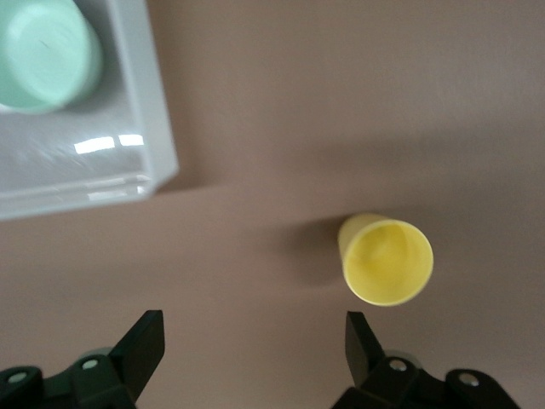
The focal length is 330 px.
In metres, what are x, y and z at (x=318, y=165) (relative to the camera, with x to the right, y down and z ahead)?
(0.046, -0.045, 0.349)

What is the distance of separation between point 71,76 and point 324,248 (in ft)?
1.047

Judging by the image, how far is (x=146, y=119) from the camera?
342mm

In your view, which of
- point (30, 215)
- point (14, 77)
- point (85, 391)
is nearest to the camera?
point (85, 391)

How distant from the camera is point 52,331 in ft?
1.269

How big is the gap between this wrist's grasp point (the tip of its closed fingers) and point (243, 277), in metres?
0.209

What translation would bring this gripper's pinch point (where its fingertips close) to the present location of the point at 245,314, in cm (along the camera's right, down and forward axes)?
(-2.4, 6.1, 21.6)

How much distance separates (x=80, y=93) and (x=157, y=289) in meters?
0.223

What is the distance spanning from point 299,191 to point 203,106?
0.133m

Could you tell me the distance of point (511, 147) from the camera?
0.343 metres

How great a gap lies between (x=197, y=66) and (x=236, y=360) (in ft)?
1.086

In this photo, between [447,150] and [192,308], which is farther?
[192,308]

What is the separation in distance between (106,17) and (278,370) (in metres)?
0.426

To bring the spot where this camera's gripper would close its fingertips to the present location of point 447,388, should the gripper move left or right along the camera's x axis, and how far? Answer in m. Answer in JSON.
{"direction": "right", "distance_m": 0.062}

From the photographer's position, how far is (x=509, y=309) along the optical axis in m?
0.376

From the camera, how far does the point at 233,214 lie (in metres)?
0.359

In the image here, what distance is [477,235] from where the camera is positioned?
0.361 m

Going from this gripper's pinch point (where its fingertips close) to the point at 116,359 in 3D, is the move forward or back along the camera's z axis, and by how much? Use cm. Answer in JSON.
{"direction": "back", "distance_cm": 4.8}

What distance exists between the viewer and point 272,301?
0.377 m

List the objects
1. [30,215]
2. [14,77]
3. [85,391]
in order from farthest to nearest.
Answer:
1. [30,215]
2. [14,77]
3. [85,391]

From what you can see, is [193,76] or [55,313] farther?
[55,313]

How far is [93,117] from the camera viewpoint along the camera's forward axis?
1.122ft

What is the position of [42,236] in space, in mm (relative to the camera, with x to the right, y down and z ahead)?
(-260, 32, 365)

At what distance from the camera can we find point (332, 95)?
336 mm

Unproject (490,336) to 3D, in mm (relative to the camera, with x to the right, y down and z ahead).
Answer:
(253, 151, 383)

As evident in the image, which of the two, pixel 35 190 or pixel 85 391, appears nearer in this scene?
pixel 85 391

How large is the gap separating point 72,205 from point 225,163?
0.576 ft
